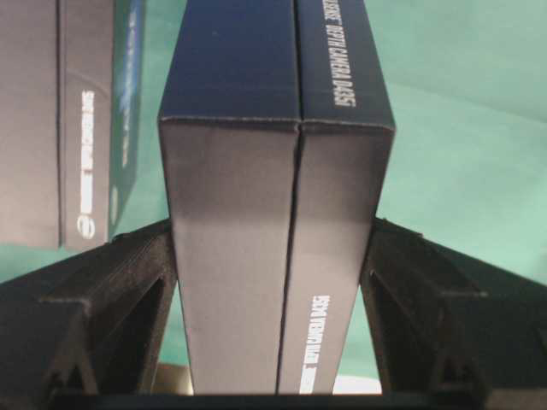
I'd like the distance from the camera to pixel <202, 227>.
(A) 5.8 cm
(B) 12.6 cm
(B)
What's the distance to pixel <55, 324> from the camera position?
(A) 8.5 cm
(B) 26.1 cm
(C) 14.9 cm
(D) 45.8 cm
(A)
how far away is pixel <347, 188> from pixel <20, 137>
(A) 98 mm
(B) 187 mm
(B)
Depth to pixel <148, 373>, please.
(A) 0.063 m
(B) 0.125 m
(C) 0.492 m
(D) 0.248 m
(B)
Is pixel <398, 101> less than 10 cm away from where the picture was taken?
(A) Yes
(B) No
(B)
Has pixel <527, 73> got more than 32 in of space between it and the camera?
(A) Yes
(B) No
(B)
